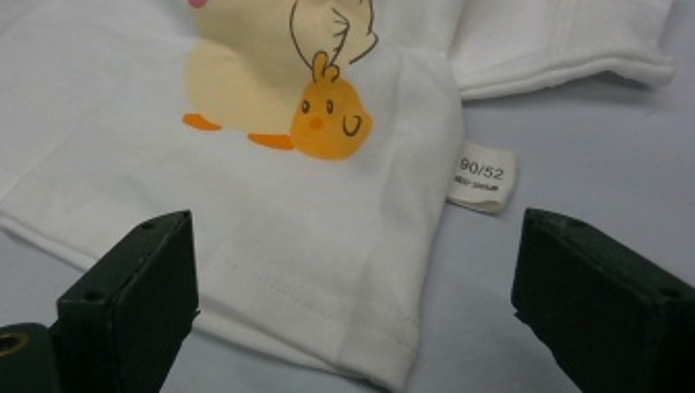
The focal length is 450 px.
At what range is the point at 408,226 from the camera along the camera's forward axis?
0.135m

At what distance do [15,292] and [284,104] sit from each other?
108mm

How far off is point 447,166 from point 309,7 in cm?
7.0

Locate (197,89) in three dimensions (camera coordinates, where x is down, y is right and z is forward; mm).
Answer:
(-43, -61, 178)

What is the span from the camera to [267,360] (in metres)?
0.115

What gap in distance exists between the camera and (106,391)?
0.201ft

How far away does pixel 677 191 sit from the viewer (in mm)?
135

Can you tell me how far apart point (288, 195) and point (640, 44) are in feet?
0.403

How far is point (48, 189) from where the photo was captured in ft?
0.512

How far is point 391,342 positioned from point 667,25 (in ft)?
0.516

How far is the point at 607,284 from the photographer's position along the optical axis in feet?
0.235

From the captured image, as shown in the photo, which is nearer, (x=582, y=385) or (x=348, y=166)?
(x=582, y=385)

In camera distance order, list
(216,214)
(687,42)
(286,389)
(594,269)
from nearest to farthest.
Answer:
(594,269) < (286,389) < (216,214) < (687,42)

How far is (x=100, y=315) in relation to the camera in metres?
0.060

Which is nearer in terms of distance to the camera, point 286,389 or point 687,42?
point 286,389

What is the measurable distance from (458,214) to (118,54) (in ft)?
0.545

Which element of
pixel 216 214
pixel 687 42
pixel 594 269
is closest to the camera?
pixel 594 269

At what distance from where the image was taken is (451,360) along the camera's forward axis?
11.2 cm

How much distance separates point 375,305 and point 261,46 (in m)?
0.102

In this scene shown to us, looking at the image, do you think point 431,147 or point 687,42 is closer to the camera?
point 431,147

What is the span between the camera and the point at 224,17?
0.554 ft

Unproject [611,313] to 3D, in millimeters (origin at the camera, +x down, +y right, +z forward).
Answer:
(18, 40, 71)

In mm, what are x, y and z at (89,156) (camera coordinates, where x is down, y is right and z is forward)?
(-15, -98, 164)
